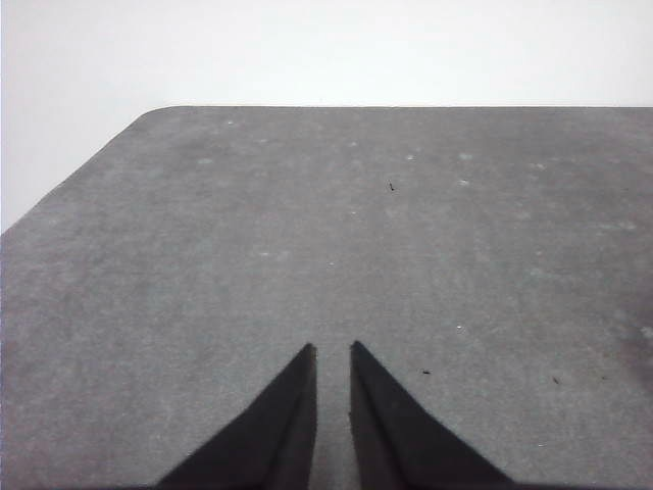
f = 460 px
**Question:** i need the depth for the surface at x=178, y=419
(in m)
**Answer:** 0.243 m

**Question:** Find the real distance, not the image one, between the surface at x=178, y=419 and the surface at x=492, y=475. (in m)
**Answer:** 0.211 m

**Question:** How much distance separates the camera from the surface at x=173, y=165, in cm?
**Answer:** 52.1 cm

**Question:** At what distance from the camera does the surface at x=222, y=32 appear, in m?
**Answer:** 0.648 m

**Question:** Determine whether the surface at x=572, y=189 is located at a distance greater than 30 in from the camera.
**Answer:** no

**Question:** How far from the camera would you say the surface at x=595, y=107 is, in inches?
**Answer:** 27.4 in

